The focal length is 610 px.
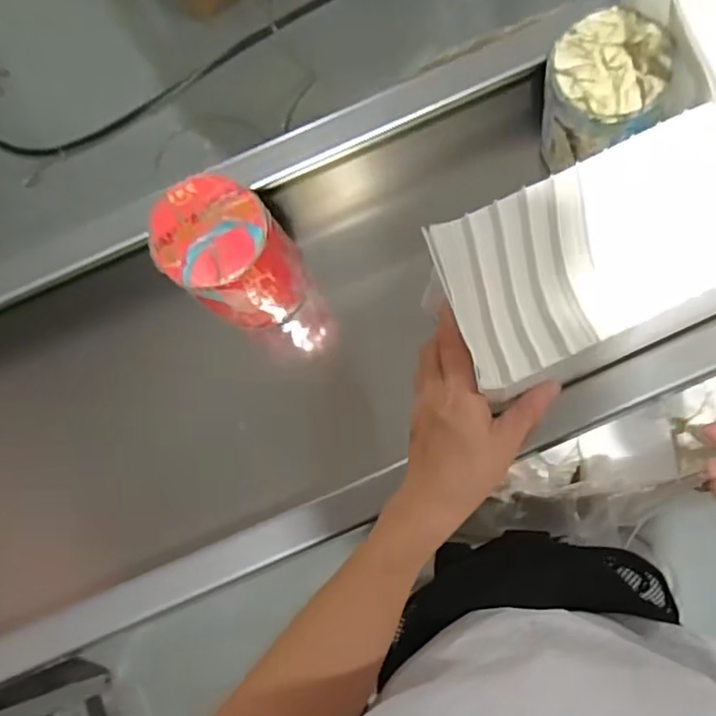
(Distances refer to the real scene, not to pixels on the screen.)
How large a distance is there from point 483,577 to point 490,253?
0.825 ft

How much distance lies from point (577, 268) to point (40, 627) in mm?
475

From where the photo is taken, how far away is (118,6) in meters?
1.89

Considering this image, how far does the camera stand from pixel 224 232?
0.48 m

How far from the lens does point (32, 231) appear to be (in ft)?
5.65

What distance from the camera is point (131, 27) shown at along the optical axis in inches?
74.47

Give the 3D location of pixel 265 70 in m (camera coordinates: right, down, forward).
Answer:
(-0.183, -0.647, 1.718)

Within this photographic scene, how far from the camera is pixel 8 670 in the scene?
19.41 inches

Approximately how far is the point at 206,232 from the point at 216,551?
234 mm

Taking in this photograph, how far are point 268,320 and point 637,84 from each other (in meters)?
0.33

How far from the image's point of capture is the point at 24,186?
173.9 centimetres

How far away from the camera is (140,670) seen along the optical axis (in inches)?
56.25

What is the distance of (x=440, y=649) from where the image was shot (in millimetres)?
363

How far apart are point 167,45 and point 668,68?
166.4 cm

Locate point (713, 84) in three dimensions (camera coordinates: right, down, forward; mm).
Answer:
(239, -176, 412)

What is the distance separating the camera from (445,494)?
378mm

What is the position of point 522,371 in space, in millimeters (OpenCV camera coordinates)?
(106, 12, 380)
